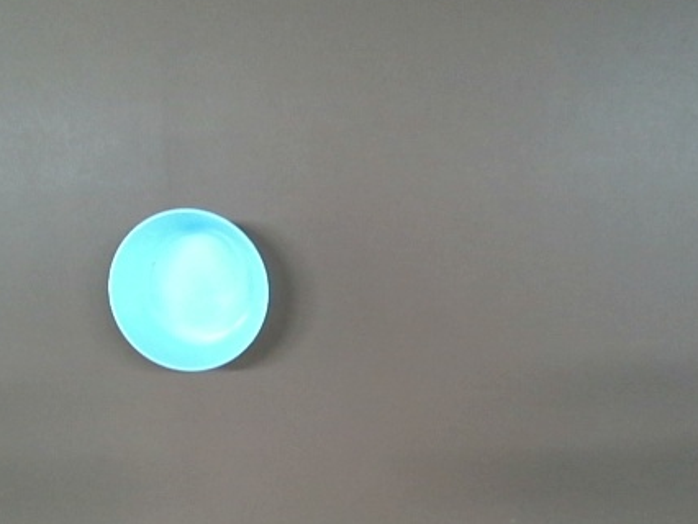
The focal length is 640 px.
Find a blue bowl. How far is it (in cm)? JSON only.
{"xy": [189, 292], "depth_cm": 51.2}
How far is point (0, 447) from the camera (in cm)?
54.7
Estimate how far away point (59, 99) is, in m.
0.496
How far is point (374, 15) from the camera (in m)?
0.468
